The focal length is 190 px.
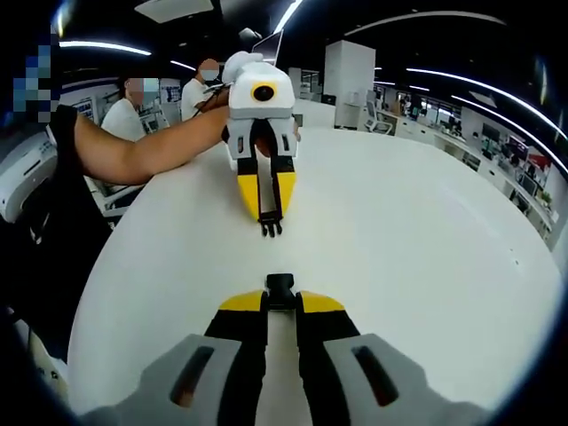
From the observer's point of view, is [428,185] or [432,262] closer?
[432,262]

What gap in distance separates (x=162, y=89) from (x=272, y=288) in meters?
6.83

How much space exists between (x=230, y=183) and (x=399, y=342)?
277 millimetres

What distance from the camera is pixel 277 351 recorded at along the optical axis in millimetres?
94

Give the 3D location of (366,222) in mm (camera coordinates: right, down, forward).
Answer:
(95, 13, 198)

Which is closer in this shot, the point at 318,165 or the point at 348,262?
the point at 348,262

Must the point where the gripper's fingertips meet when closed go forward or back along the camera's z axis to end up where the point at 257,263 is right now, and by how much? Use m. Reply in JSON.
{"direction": "forward", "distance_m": 0.026}

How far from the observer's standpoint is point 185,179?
28.1 centimetres

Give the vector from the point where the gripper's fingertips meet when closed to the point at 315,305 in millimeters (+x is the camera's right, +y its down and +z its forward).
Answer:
(6, -4, -36)

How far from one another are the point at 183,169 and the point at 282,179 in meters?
0.23

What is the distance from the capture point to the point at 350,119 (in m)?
3.93

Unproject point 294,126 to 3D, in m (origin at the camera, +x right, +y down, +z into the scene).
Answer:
(0.014, -0.109, 0.224)

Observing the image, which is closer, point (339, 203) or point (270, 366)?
point (270, 366)

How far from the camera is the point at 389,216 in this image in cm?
20.9

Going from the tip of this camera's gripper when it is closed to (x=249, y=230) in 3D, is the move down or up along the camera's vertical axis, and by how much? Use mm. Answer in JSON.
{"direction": "up", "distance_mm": 36}

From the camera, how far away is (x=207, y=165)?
1.077 feet

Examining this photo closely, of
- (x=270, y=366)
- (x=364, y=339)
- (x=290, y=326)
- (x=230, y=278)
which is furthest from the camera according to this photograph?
(x=230, y=278)

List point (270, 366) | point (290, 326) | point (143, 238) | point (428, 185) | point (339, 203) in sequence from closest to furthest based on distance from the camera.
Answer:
point (270, 366)
point (290, 326)
point (143, 238)
point (339, 203)
point (428, 185)

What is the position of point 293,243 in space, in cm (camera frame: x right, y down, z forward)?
(1.0, 3.0, 17.2)

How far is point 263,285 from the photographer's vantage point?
13.6 cm

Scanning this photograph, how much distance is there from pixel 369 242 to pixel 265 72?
0.698 feet

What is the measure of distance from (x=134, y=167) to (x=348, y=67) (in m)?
4.84

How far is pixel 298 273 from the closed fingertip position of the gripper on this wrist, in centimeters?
1.8

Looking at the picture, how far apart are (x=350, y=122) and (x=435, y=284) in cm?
468.1

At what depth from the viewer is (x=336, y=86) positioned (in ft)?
12.02

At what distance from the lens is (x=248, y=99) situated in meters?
0.18

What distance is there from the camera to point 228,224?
0.19 metres
